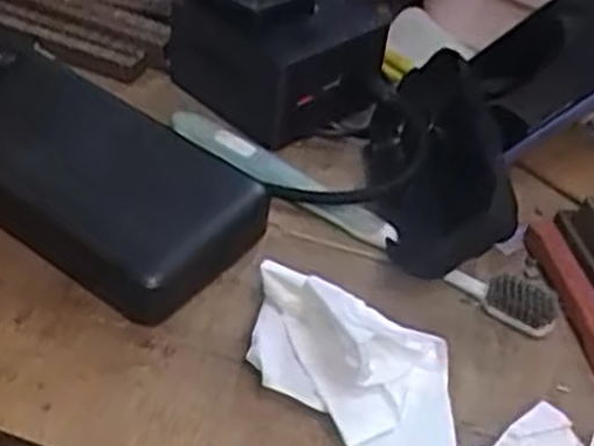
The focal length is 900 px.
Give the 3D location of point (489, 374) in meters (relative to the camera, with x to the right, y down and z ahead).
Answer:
(0.070, 0.055, 0.330)

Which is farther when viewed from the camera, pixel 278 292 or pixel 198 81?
pixel 198 81

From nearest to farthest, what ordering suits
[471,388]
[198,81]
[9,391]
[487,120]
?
[9,391]
[471,388]
[487,120]
[198,81]

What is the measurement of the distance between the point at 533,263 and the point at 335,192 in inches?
3.35

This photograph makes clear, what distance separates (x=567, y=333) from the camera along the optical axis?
0.34m

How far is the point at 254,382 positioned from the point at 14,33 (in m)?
0.24

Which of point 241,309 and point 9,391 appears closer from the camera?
point 9,391

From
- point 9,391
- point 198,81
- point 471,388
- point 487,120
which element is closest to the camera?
point 9,391

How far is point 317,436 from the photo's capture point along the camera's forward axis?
0.30 meters

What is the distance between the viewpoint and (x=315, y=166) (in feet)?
1.32

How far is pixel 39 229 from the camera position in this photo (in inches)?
13.25

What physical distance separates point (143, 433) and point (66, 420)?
25 mm

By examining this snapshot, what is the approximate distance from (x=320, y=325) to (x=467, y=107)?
0.12 meters

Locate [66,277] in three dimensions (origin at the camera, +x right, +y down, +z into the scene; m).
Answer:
(-0.086, 0.020, 0.334)

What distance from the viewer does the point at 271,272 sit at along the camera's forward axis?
322mm

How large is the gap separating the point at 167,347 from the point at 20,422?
0.186 ft

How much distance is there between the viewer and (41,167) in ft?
1.10

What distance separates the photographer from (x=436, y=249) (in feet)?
1.13

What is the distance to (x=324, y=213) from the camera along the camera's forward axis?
0.37 metres

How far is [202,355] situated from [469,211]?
11.1 cm

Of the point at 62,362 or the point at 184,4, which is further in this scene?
the point at 184,4

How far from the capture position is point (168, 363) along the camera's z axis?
31.3 cm

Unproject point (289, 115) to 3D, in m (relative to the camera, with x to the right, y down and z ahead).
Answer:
(-0.003, -0.048, 0.398)
